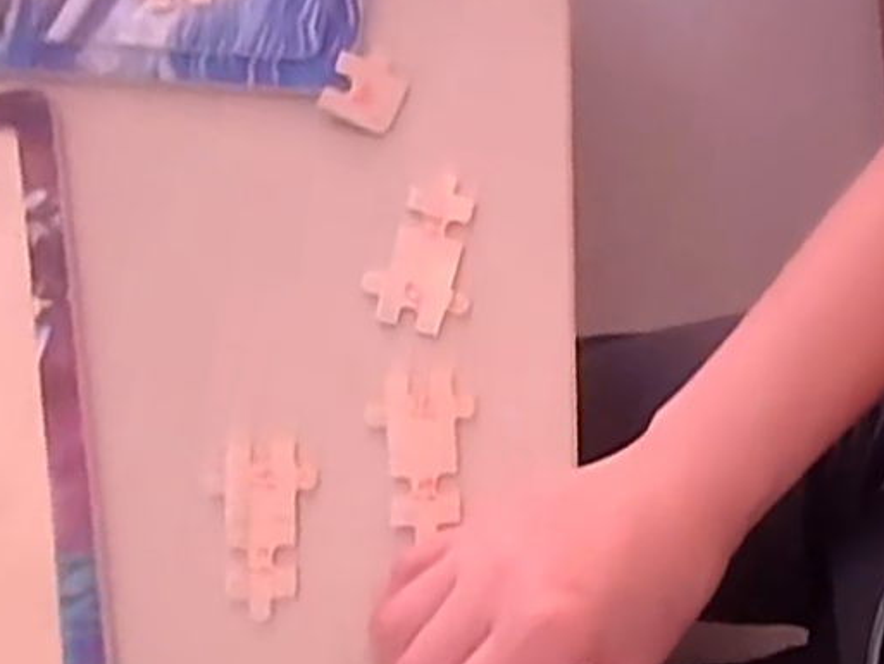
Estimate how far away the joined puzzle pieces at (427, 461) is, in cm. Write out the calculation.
Edge pixels: (420, 359), (420, 542)
Actual size ~ 6.5 cm
Size in pixels = 542 - 359 = 183 px
Focal length ~ 1120 px
Depth = focal length * actual size / size in pixels = 1120 * 6.5 / 183 = 39.8 cm
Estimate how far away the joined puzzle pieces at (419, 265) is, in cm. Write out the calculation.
Edge pixels: (463, 183), (387, 327)
Actual size ~ 6.0 cm
Size in pixels = sqrt((463 - 387)**2 + (327 - 183)**2) = 163 px
Depth = focal length * actual size / size in pixels = 1120 * 6.0 / 163 = 41.2 cm
